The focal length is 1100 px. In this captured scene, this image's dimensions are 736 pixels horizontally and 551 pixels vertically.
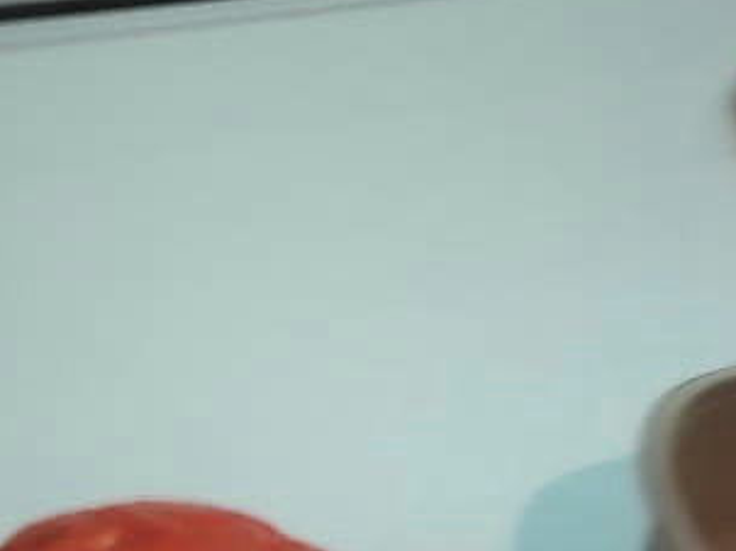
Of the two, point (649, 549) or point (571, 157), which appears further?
point (571, 157)

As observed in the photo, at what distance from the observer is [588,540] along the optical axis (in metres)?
0.287

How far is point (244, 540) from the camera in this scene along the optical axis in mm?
95

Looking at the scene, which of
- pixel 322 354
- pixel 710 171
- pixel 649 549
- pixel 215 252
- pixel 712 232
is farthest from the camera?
pixel 710 171

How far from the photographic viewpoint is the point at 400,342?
32.2 cm

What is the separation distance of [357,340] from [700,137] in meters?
0.183

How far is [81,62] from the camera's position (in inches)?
15.24

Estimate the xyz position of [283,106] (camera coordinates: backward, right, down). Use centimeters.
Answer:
(-39.4, -3.0, -6.0)

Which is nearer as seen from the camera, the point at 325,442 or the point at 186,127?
the point at 325,442

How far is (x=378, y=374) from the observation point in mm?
311

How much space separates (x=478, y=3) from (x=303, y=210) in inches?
6.41

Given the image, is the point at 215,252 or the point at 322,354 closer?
the point at 322,354

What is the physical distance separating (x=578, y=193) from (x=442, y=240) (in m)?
0.061

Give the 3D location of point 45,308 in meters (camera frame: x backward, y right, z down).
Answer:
(-0.301, -0.090, 0.009)

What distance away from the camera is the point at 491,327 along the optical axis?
13.20 inches

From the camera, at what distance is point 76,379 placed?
28.6 centimetres

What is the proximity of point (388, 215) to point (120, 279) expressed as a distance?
0.306ft

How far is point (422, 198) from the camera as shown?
14.66 inches

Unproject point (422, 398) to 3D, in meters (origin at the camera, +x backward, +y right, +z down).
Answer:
(-0.309, 0.015, 0.034)

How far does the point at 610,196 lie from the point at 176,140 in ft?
0.492

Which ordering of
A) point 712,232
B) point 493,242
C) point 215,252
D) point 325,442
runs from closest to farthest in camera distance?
point 325,442 < point 215,252 < point 493,242 < point 712,232

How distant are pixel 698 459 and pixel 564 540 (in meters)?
0.040

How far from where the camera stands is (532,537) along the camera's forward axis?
0.283 m
